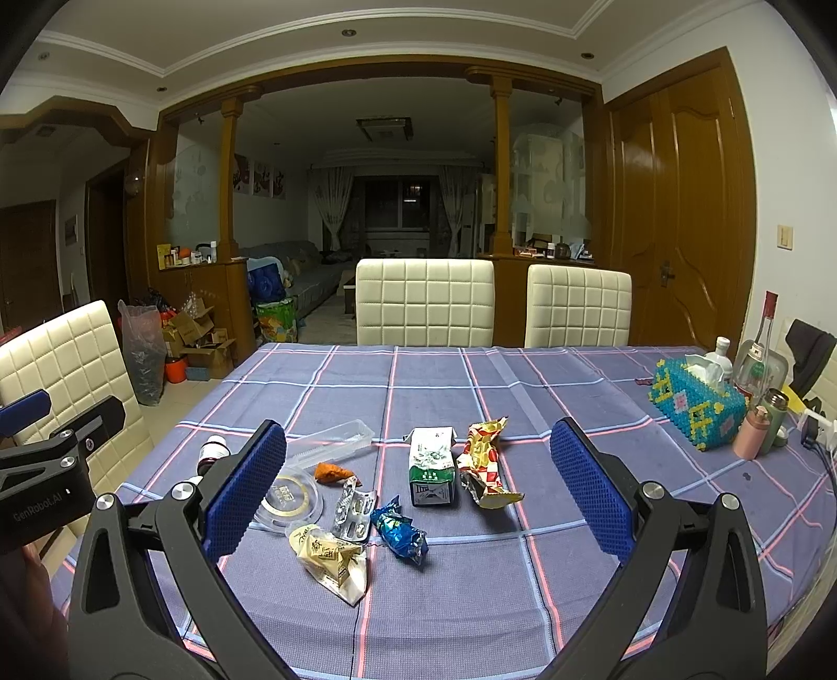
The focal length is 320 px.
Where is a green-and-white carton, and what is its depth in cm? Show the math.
Location: (430, 466)
Edges: (408, 468), (454, 464)
Span in the image = sqrt((454 - 408)^2 + (468 - 464)^2) = 46 px
Actual span: about 5.0 cm
Distance from the camera = focal length * actual span / span in the image = 320 * 5.0 / 46 = 34.8 cm
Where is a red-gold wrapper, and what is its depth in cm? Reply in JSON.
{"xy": [484, 463], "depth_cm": 34.8}
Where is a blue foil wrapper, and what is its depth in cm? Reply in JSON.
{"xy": [400, 531], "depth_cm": 25.4}
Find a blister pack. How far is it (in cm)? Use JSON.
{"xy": [353, 510], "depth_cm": 30.6}
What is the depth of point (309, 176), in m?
5.15
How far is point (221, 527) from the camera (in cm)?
6.3
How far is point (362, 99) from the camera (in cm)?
265.1
